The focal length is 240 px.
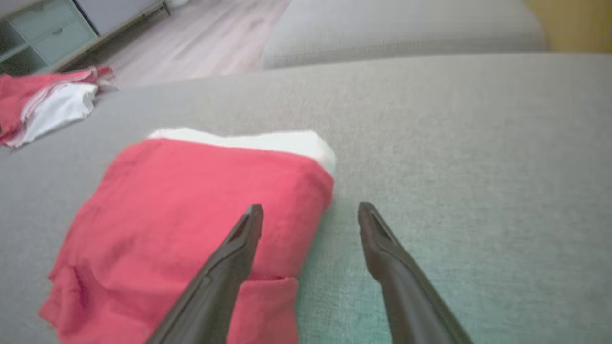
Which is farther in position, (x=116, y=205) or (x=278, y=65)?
(x=278, y=65)

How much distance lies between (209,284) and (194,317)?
0.011 meters

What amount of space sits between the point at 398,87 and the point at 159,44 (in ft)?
7.428

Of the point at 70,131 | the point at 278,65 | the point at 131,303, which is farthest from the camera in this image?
the point at 278,65

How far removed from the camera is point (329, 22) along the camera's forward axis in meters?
0.468

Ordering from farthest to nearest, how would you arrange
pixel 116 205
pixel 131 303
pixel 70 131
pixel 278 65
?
1. pixel 278 65
2. pixel 70 131
3. pixel 116 205
4. pixel 131 303

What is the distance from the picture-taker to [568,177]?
0.153 metres

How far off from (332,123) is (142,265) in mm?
180

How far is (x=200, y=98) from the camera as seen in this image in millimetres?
309

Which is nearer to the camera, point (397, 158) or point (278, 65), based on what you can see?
point (397, 158)

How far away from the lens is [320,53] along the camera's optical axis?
0.451m

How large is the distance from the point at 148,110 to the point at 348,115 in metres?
0.275

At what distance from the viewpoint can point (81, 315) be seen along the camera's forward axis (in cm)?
12.0

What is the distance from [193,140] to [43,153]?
31.6 centimetres

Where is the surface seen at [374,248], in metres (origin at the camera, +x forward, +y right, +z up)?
(0.085, 0.024, -0.021)

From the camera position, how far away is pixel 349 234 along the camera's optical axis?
0.154 meters

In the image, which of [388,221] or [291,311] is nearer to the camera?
[291,311]

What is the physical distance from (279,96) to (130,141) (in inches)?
7.13

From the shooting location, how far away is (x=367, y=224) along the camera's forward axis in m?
0.095

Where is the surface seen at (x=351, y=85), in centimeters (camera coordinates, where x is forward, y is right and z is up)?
(26.4, 5.1, 12.0)

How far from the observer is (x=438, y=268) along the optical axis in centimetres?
13.4

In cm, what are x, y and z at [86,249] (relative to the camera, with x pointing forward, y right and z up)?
(13.2, -12.7, -3.4)

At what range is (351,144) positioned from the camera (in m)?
0.200
